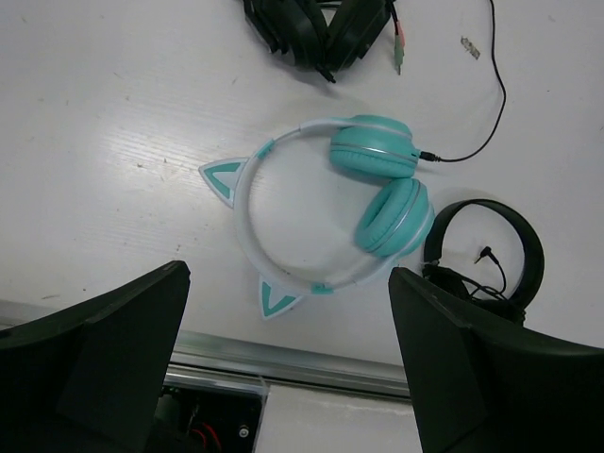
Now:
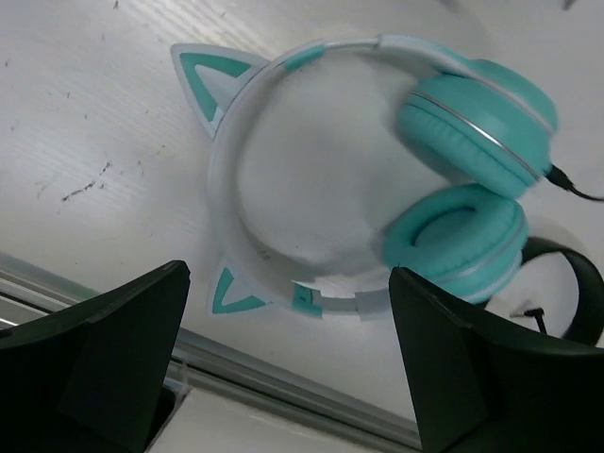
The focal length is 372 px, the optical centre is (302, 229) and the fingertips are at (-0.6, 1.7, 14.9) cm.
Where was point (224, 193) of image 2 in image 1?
[248, 239]
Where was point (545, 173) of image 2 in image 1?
[417, 157]
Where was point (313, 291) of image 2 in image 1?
[324, 283]
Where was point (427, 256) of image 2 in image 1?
[375, 226]
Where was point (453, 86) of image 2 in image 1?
[347, 133]
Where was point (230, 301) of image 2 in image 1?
[274, 304]
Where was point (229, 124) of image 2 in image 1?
[239, 196]
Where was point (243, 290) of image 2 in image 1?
[279, 293]
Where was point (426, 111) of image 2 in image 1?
[340, 150]
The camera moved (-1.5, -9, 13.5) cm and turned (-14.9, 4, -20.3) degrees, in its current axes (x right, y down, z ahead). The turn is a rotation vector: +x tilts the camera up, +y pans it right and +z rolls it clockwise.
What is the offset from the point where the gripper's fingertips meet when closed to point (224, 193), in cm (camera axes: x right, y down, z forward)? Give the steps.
In image 1: (248, 239)
Lens distortion: small
Corrected for the turn = (248, 239) rotated by (14.9, -4, 20.3) degrees = (237, 117)
Parallax in y = 117 - 193 = -76 px
Pixels from centre = 117 - 229 = -112 px
Depth = (focal length · move down - pixels from centre · move ahead) / parallax = (372 · (-9) - (-112) · 13.5) / (-76) = (-3348 - (-1512)) / (-76) = -1836 / (-76) = 24.2 cm
Right of the camera = (x - centre x) · depth / focal length = (224 - 302) · 24.2 / 372 = -5.1 cm
Down from the camera = (y - centre y) · depth / focal length = (193 - 229) · 24.2 / 372 = -2.3 cm
Offset = (right, down, depth) - fingertips = (-5.1, -2.3, 24.2) - (-0.6, 1.7, 14.9) = (-4.5, -4.0, 9.3) cm
Is that point where the fingertips would close? no
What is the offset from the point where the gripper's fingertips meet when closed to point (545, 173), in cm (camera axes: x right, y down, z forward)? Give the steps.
In image 1: (417, 157)
Lens distortion: small
Corrected for the turn = (417, 157) rotated by (14.9, -4, 20.3) degrees = (433, 98)
Parallax in x = 433 - 545 = -112 px
Pixels from centre = 433 - 302 = 131 px
Depth = (focal length · move right - pixels from centre · move ahead) / parallax = (372 · (-1.5) - 131 · 13.5) / (-112) = (-558 - 1768.5) / (-112) = -2326.5 / (-112) = 20.8 cm
Right of the camera ≈ 13.8 cm
Down from the camera ≈ -3.2 cm
Offset = (right, down, depth) - fingertips = (13.8, -3.2, 20.8) - (-0.6, 1.7, 14.9) = (14.4, -4.9, 5.9) cm
Is that point where the fingertips would close? no
